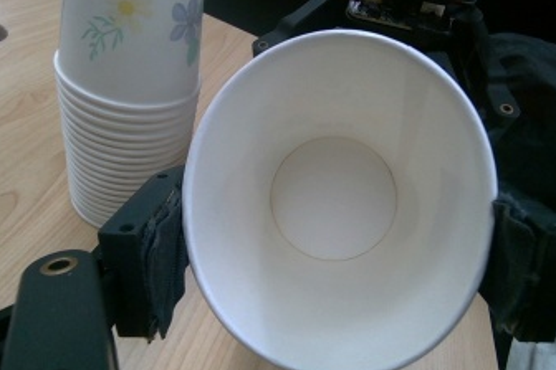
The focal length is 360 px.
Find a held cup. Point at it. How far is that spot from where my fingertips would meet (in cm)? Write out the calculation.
Where the fingertips would meet: at (314, 189), depth ≈ 11.2 cm
Held cup: at (338, 203), depth ≈ 13.4 cm
Forward = object depth − fingertip depth = 13.4 − 11.2 = 2.2 cm
Right of the fingertips ≈ 1.1 cm
Down from the fingertips ≈ 0.6 cm
Total distance = √(forward² + right² + down²) = √(2.2² + 1.1² + 0.6²) = 2.5 cm
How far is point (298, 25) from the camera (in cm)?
16.9
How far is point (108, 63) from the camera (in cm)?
15.6
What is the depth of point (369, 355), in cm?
8.2
